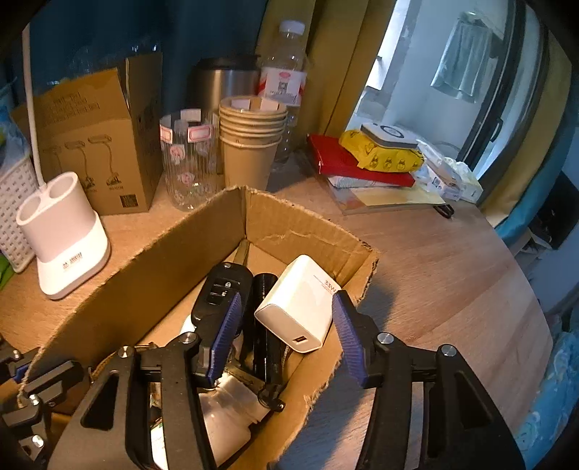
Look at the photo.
[request] In the actual world, the spot at pixel (356, 398) is how far from the spot at pixel (312, 311) in centimeters?
[reply] About 9.0 centimeters
[request] depth from camera for the spot at pixel (266, 379)
In centimeters, please.
[reply] About 12.1 centimeters
[request] Which one is more distant from the lens: the spot at pixel (356, 398) or the spot at pixel (143, 126)?
[reply] The spot at pixel (143, 126)
[request] Depth to the spot at pixel (210, 165), please. In centimeters, please.
[reply] About 21.5 centimeters
[request] Depth to the spot at pixel (312, 311), please. In centimeters, please.
[reply] About 13.8 centimeters
